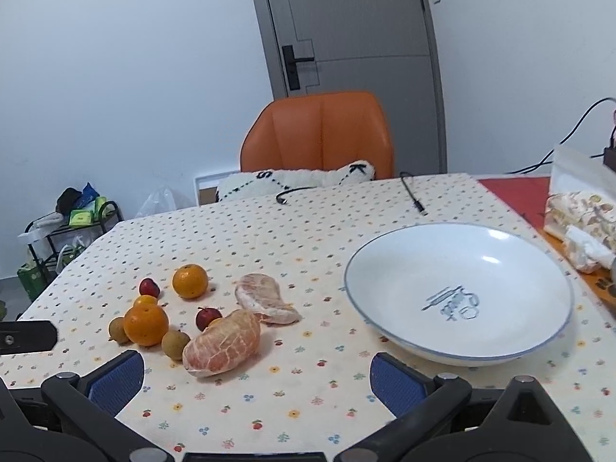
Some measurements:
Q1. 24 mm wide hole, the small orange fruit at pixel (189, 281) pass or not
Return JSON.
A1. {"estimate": false}

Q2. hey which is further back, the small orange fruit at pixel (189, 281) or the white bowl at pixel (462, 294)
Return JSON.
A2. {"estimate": "small orange fruit"}

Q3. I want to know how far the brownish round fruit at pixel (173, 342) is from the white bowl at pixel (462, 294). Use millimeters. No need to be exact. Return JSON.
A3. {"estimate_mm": 265}

